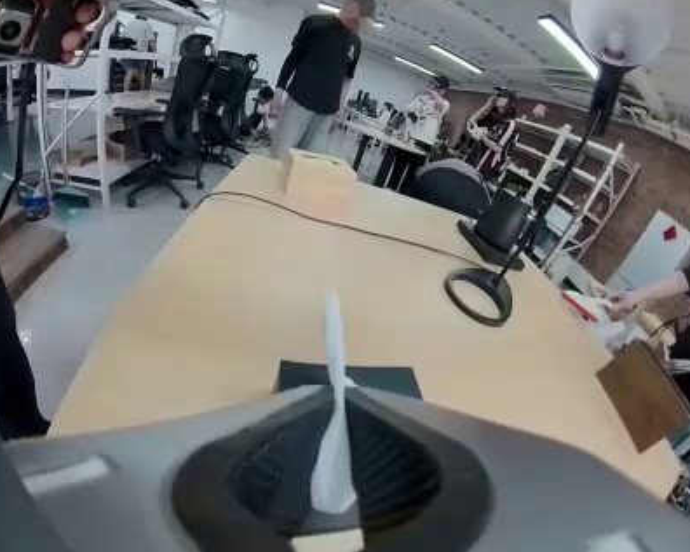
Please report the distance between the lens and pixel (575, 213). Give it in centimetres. 286.0 centimetres
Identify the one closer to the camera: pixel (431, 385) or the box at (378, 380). The box at (378, 380)
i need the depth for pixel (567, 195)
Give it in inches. 119.9 inches
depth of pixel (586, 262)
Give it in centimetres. 291.4 centimetres
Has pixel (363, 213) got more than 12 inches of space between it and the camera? Yes
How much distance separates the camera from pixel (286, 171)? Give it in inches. 23.0 inches
